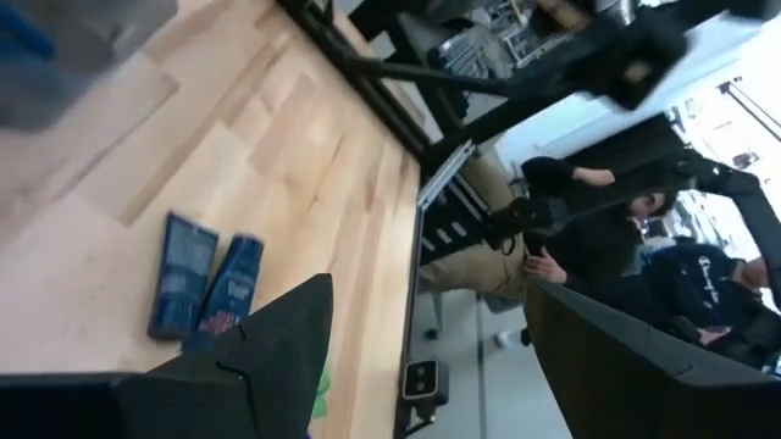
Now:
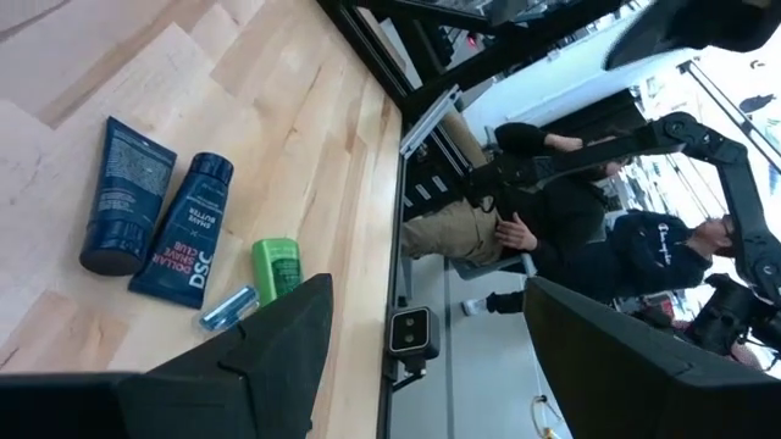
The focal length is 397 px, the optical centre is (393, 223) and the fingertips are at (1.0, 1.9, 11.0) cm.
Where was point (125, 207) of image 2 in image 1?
[179, 289]
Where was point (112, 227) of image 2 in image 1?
[170, 306]
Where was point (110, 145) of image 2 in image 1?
[169, 236]
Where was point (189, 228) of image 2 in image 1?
[228, 299]
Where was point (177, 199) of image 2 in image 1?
[219, 275]
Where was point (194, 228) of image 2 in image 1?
[232, 299]
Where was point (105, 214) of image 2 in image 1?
[165, 294]
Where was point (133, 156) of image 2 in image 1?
[186, 244]
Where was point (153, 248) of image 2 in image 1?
[200, 318]
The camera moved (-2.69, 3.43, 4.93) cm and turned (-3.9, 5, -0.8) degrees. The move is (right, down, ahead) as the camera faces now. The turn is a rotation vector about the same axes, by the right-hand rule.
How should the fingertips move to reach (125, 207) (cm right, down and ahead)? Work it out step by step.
Same point in image 1: (179, 289)
Lens distortion: small
Without the rotation = (179, 289) rotated by (3.9, -5, 0.8) degrees = (133, 261)
Disparity in y = 261 - 207 = 54 px
Pixels from centre = 261 - 223 = 38 px
Depth = (focal length × move down - pixels from centre × move ahead) / disparity = (397 × 3.43 - 38 × 4.93) / 54 = (1361.71 - 187.34) / 54 = 1174.37 / 54 = 21.7 cm
Right of the camera ≈ -14.9 cm
Down from the camera ≈ -0.9 cm
Offset = (right, down, depth) - fingertips = (-14.9, -0.9, 21.7) - (1.0, 1.9, 11.0) = (-15.9, -2.8, 10.7) cm
If I closed now, would that point be between the fingertips? no
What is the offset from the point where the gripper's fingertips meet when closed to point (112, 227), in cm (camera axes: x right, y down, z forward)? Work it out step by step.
Same point in image 1: (170, 306)
Lens distortion: small
Without the rotation = (170, 306) rotated by (3.9, -5, 0.8) degrees = (124, 278)
Disparity in y = 278 - 227 = 51 px
Pixels from centre = 278 - 223 = 55 px
Depth = (focal length × move down - pixels from centre × move ahead) / disparity = (397 × 3.43 - 55 × 4.93) / 51 = (1361.71 - 271.15) / 51 = 1090.56 / 51 = 21.4 cm
Right of the camera ≈ -15.4 cm
Down from the camera ≈ 0.2 cm
Offset = (right, down, depth) - fingertips = (-15.4, 0.2, 21.4) - (1.0, 1.9, 11.0) = (-16.4, -1.7, 10.4) cm
If I closed now, would that point be between the fingertips? no
